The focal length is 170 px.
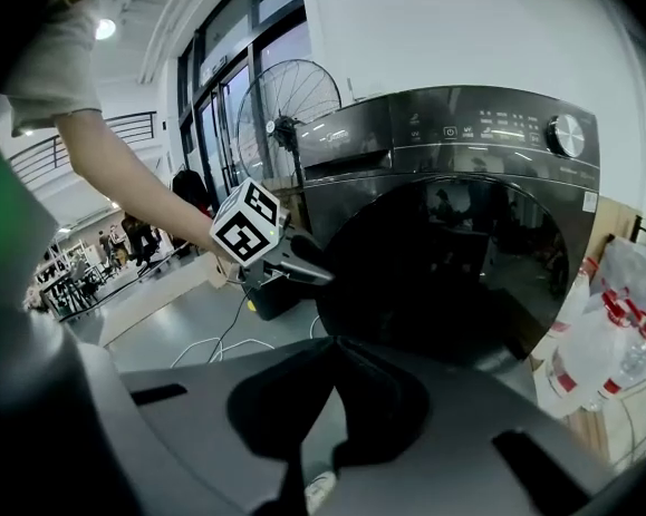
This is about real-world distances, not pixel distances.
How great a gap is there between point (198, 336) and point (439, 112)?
1.494 m

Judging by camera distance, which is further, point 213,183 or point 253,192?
point 213,183

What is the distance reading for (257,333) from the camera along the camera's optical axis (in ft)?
3.095

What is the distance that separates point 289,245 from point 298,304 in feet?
3.091

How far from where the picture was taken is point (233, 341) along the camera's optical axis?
35.66 inches

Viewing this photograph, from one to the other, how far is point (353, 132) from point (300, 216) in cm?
135.9

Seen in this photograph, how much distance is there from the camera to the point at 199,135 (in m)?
2.251

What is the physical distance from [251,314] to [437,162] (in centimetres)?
124.0

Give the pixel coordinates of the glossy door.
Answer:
(454, 261)

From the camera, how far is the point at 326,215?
14.40 inches

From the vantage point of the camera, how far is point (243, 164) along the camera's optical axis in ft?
6.480

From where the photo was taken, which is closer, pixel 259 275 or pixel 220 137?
pixel 259 275

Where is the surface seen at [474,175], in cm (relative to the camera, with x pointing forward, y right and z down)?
(17.3, 21.6, -11.9)

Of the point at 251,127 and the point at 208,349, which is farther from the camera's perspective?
the point at 251,127

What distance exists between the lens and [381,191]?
269mm

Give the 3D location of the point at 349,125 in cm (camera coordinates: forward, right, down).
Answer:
(24.7, 4.4, -23.3)

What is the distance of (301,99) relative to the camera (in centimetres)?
95.8

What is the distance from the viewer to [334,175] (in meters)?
0.312
